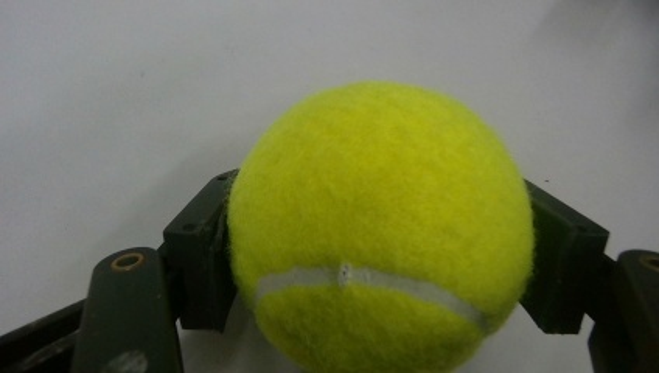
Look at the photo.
Prompt: hey which is further back, the ball at column 381, row 226 or pixel column 94, row 24
Response: Pixel column 94, row 24

Prompt: hey which is further back, pixel column 278, row 277 or pixel column 421, row 62
Response: Pixel column 421, row 62

Prompt: hey which is further back, pixel column 588, row 111 or pixel column 61, row 24
Response: Pixel column 588, row 111

Prompt: If you stretched a string from pixel column 67, row 19 straight to the ball at column 381, row 226, how long would it be?
Response: About 15.1 centimeters

